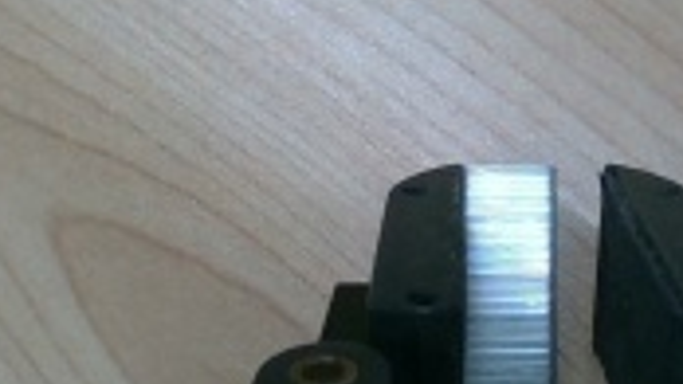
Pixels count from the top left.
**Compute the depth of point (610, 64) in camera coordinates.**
Roughly 12.1cm from the viewpoint.

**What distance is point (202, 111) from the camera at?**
Depth: 13.1cm.

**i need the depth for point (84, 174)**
The camera is 13.2cm from point (84, 174).

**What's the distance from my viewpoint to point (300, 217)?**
That's 12.5cm.

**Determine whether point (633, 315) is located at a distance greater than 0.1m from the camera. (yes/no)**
No

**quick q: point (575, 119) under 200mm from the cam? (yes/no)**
Yes

